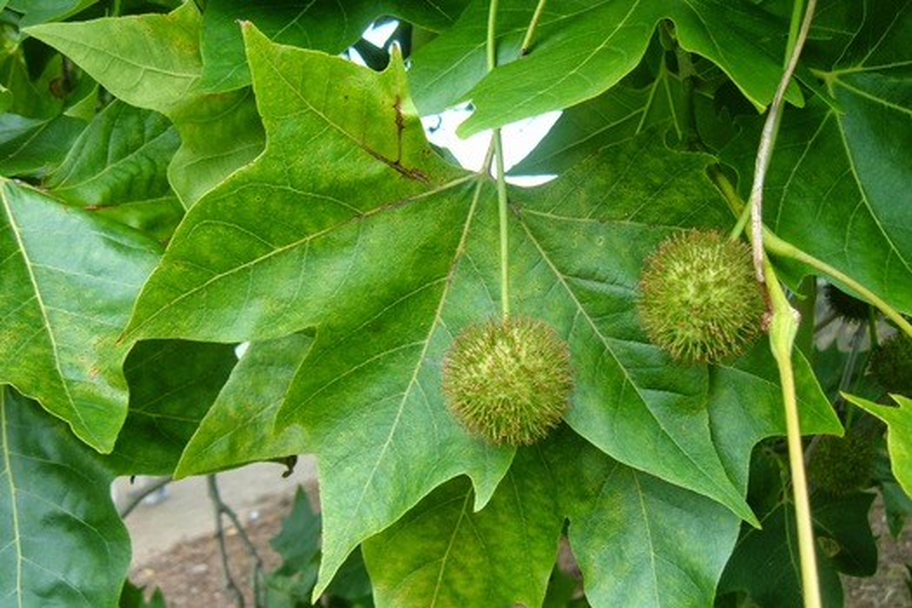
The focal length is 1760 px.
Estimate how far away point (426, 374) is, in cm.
39.7
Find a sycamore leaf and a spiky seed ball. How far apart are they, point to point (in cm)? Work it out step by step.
Sycamore leaf: at (426, 292), depth ≈ 40.5 cm
Spiky seed ball: at (700, 297), depth ≈ 37.2 cm
Gap across the image ≈ 5.9 cm
Depth gap = 40.5 − 37.2 = 3.3 cm
Straight-line distance = √(gap across the image² + depth gap²) = √(5.9² + 3.3²) = 6.8 cm
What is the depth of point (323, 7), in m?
0.431
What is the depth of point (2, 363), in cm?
40.7
